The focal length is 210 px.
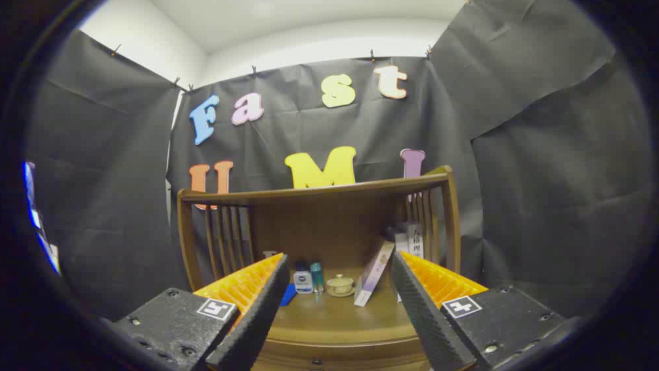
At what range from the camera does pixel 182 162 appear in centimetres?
107.8

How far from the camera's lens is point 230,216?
1.915 feet

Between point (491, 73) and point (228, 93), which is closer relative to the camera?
point (491, 73)

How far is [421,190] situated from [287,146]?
0.807 m

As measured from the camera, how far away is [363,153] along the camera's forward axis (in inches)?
41.19

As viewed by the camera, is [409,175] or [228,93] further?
[228,93]

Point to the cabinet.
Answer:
(333, 360)

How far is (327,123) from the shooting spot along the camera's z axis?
3.611 ft

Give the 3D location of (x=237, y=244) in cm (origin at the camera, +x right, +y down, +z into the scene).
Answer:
(-29.0, 21.9, 60.2)

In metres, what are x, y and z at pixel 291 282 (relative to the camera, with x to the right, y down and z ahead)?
(-0.138, 0.401, 0.679)

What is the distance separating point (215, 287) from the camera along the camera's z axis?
9.5 centimetres

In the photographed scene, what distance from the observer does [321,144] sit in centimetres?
107.9

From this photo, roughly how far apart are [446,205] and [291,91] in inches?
46.05

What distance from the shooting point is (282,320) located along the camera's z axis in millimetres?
433

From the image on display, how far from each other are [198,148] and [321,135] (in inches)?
30.47

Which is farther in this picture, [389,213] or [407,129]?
[407,129]

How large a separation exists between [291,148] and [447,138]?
0.832 metres

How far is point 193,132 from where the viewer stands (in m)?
1.140
